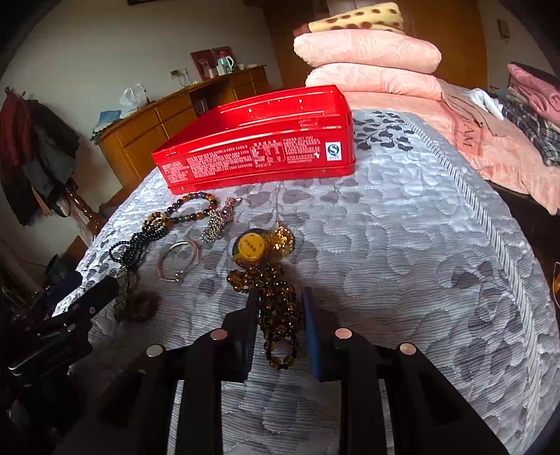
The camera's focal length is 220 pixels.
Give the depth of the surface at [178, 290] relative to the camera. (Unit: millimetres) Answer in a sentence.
The surface at [178, 290] has a depth from the camera of 158 millimetres.
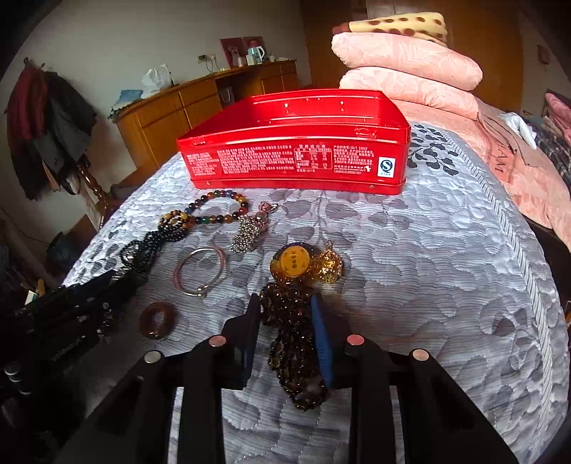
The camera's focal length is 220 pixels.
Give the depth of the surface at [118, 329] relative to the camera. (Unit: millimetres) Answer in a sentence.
The surface at [118, 329] has a depth from the camera of 133 millimetres.
